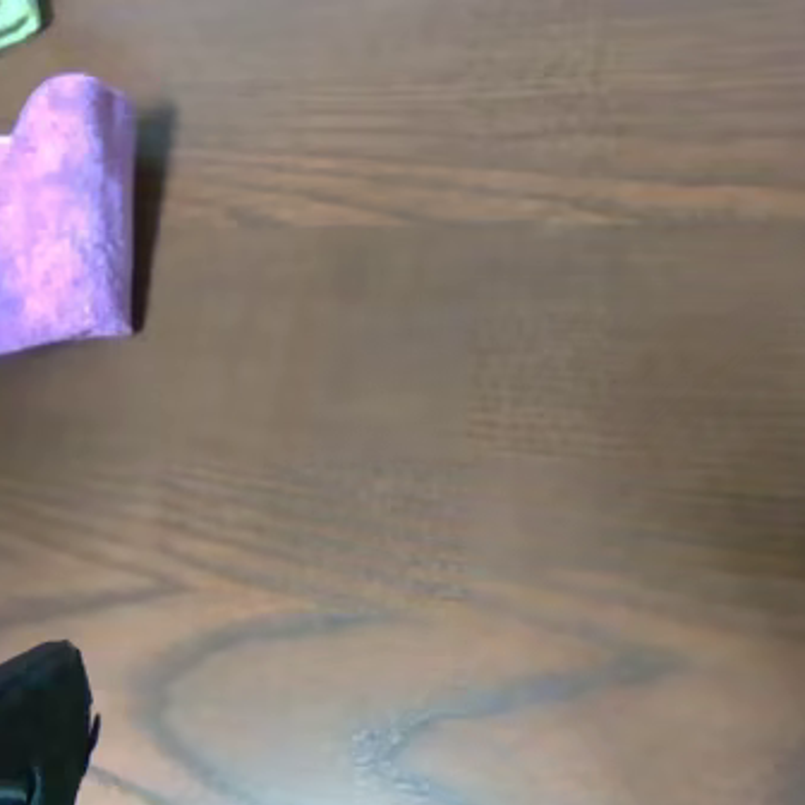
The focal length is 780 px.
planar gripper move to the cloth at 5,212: 233 mm to the left / 8 mm up
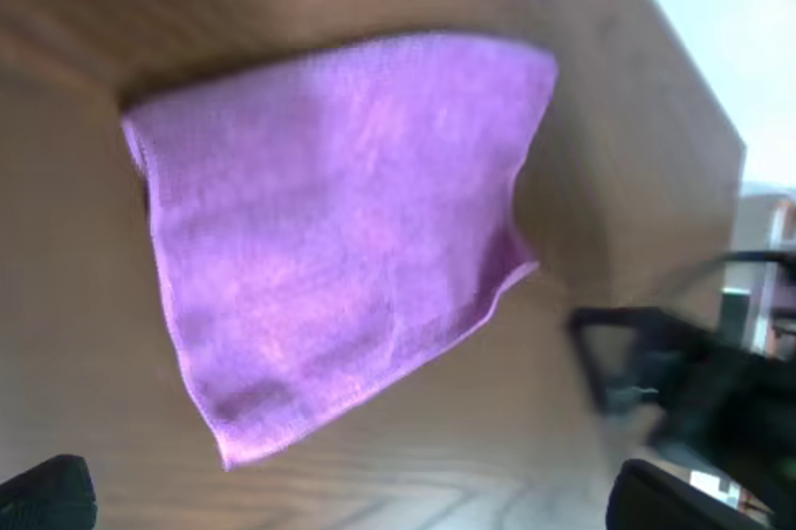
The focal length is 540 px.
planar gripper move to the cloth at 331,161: 7 mm to the left / 7 mm up
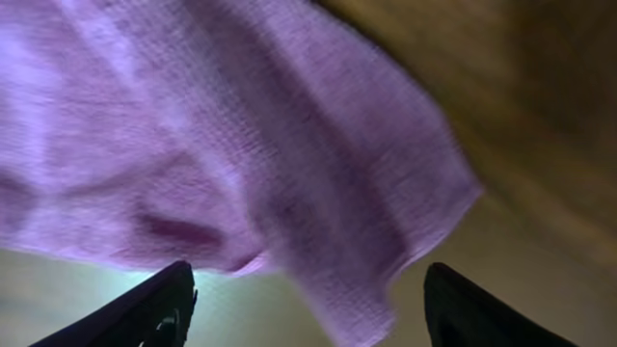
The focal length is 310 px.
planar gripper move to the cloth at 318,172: 6 mm to the right / 10 mm up
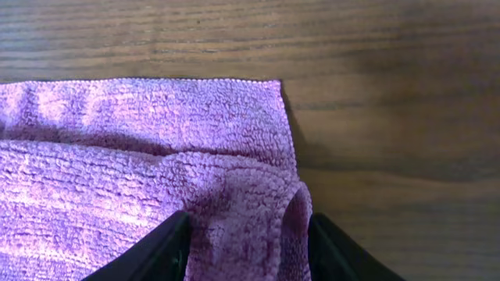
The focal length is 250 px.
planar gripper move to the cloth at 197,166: 20 mm to the left / 20 mm up
